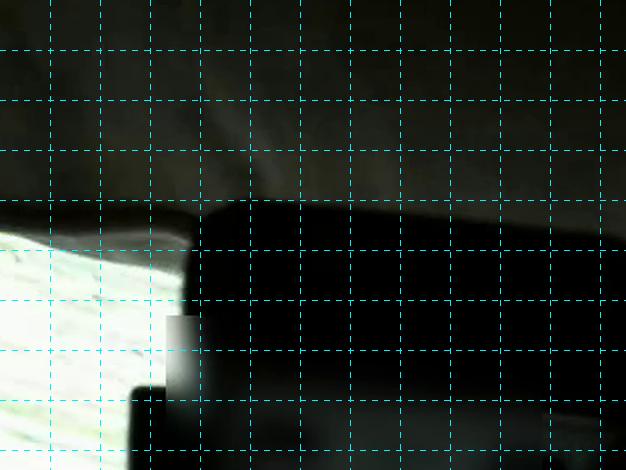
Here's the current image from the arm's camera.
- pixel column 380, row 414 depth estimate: 12 cm
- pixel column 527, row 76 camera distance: 28 cm
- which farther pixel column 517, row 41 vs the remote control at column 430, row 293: Pixel column 517, row 41
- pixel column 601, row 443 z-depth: 13 cm
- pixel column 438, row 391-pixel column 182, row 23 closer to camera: Pixel column 438, row 391
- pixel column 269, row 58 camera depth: 31 cm
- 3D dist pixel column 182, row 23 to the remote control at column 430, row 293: 21 cm
